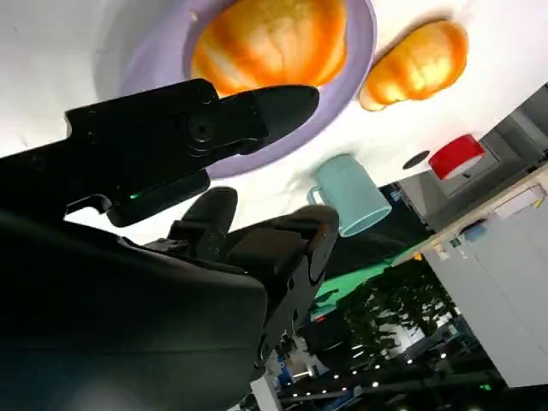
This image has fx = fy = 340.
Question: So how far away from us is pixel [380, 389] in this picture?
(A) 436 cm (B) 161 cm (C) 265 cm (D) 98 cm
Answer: (A) 436 cm

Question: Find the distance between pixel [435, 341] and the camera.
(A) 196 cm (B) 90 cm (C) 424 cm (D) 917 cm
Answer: (C) 424 cm

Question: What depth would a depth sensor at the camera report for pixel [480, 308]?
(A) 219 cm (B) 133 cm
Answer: (A) 219 cm

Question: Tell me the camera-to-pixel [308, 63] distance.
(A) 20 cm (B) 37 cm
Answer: (A) 20 cm

